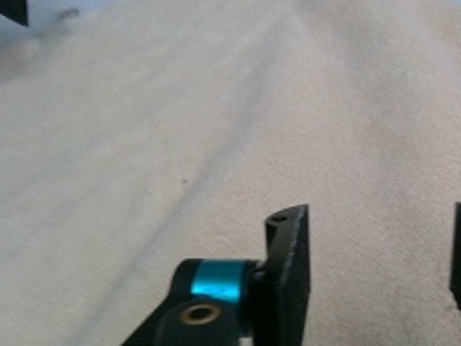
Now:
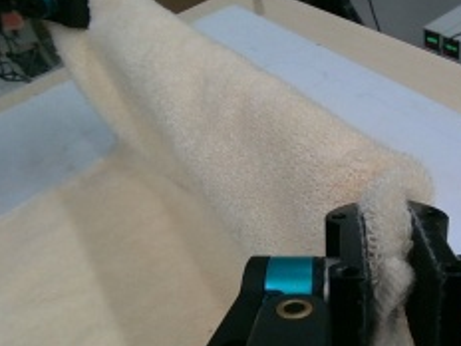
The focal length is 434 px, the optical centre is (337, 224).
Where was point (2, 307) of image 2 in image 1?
[107, 74]
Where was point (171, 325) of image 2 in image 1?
[303, 79]
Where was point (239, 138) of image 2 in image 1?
out of view
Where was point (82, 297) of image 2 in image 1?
[195, 63]
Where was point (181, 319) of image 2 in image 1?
[313, 74]
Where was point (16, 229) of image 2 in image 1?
[109, 22]
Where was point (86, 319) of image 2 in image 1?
[204, 77]
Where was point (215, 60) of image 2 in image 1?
out of view
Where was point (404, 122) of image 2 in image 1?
out of view
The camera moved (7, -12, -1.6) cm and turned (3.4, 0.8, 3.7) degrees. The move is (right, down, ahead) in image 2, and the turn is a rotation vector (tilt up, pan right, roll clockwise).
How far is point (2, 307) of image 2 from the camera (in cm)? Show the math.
Same point in image 1: (107, 74)
Lens distortion: small
Corrected for the turn = (107, 74) rotated by (-3.4, -0.8, -3.7) degrees = (95, 116)
Shift in y = 116 − 307 = -191 px
Pixels from centre = 116 − 224 = -108 px
Depth = (focal length × move down − pixels from centre × move ahead) ÷ shift = (434 × (-12) − (-108) × (-1.6)) ÷ (-191) = (-5208 − 172.8) ÷ (-191) = -5380.8 ÷ (-191) = 28.2 cm
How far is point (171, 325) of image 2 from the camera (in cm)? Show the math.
Same point in image 1: (303, 79)
Lens distortion: small
Corrected for the turn = (303, 79) rotated by (-3.4, -0.8, -3.7) degrees = (289, 110)
Shift in y = 110 − 325 = -215 px
Pixels from centre = 110 − 224 = -114 px
Depth = (focal length × move down − pixels from centre × move ahead) ÷ shift = (434 × (-12) − (-114) × (-1.6)) ÷ (-215) = (-5208 − 182.4) ÷ (-215) = -5390.4 ÷ (-215) = 25.1 cm
